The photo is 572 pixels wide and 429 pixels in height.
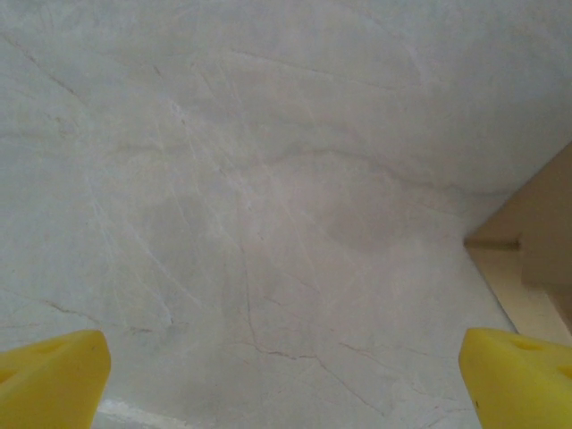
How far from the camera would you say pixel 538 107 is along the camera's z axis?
0.248 meters

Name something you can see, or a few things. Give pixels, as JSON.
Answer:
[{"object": "box", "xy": [537, 242]}]

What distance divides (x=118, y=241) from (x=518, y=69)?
0.281m

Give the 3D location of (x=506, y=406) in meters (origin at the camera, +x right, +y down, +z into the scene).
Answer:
(0.049, 0.042, 0.076)

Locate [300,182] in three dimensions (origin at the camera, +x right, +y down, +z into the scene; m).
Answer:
(0.011, -0.018, 0.197)

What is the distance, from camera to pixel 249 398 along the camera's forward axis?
7.36 inches

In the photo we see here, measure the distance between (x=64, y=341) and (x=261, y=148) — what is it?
0.134m

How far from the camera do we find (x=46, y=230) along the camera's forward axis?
16.2cm

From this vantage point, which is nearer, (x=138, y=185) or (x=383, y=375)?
(x=138, y=185)

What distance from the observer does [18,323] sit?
0.519 ft

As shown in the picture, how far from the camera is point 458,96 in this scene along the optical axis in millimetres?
228

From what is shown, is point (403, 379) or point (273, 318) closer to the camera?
point (273, 318)

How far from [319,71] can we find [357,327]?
15.0cm

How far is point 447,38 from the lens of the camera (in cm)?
22.6

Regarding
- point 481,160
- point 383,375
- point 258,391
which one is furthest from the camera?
point 481,160

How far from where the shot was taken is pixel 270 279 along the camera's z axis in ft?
0.628

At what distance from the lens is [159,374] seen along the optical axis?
6.87 inches

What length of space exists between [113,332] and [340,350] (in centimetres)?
12.2
